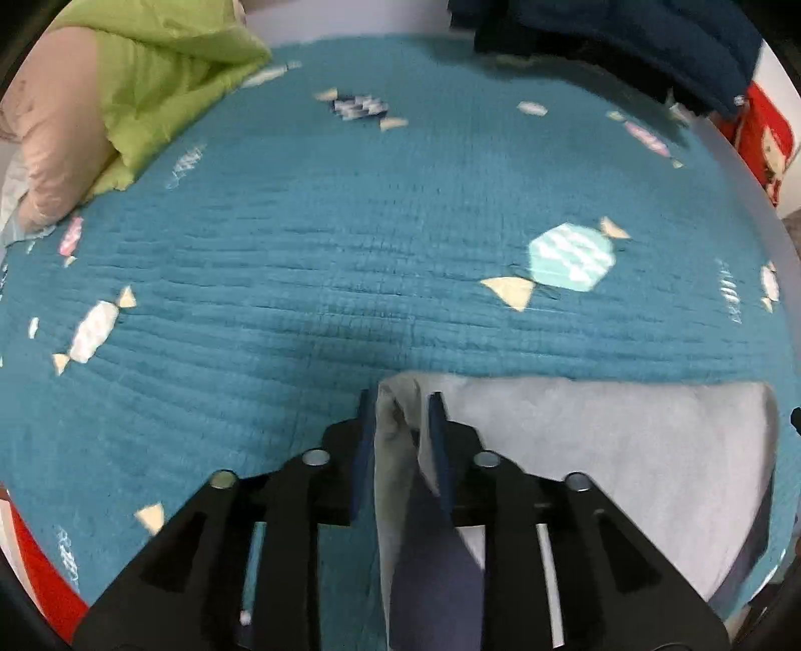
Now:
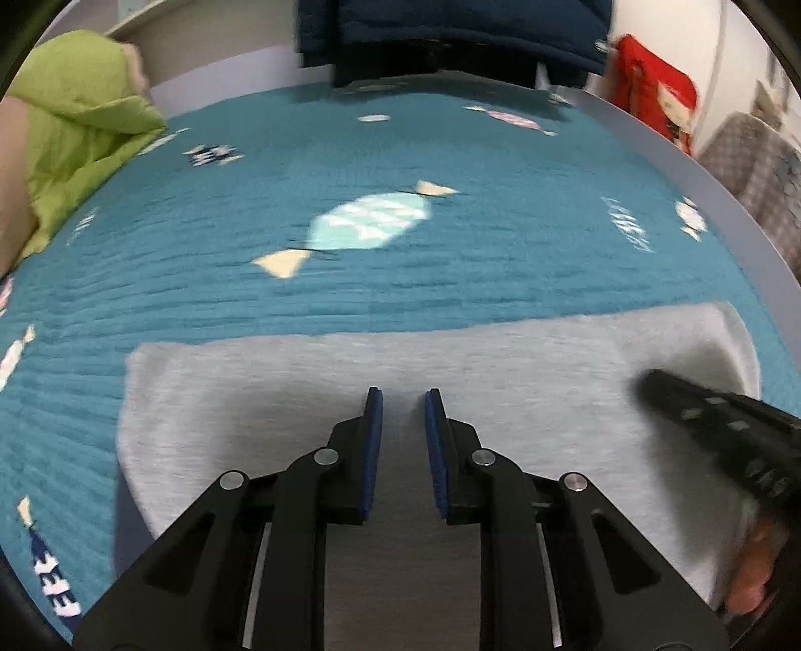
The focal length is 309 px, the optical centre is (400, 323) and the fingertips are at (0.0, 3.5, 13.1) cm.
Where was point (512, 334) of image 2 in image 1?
[672, 396]
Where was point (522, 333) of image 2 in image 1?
[677, 396]
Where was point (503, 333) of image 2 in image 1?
[669, 395]
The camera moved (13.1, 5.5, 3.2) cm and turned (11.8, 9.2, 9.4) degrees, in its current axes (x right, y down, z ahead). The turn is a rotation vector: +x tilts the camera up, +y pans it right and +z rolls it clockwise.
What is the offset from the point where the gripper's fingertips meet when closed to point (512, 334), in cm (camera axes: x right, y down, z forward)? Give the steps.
Same point in image 1: (672, 396)
Lens distortion: too large to triangulate
Depth by eye ≈ 16.1 cm
Right of the camera ≈ 6.1 cm
Down from the camera ≈ 0.6 cm
From the fingertips = (right, down, depth) - fingertips = (6.1, 0.6, 16.1) - (0.0, 3.5, 13.1) = (6.1, -2.9, 3.0) cm
Between the fingers? no
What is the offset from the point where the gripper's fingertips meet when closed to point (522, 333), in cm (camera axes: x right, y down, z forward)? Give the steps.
Same point in image 1: (677, 396)
Lens distortion: too large to triangulate
Depth by eye ≈ 16.1 cm
Right of the camera ≈ 6.8 cm
Down from the camera ≈ 0.5 cm
From the fingertips = (right, down, depth) - fingertips = (6.8, 0.5, 16.1) - (0.0, 3.5, 13.1) = (6.8, -3.0, 3.0) cm
Between the fingers? no
